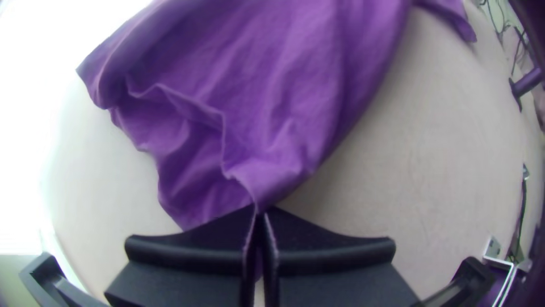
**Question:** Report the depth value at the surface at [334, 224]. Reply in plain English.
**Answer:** Depth: 11.7 cm.

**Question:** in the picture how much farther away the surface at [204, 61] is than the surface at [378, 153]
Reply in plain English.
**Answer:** By about 2.6 cm.

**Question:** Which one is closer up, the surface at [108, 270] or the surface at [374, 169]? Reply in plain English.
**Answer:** The surface at [374, 169] is closer.

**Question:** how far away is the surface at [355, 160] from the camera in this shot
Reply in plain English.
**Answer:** 12.2 cm, roughly.

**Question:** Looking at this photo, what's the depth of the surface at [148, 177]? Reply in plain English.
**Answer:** About 14.6 cm from the camera.

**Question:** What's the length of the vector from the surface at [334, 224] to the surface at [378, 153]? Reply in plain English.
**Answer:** approx 5.8 cm

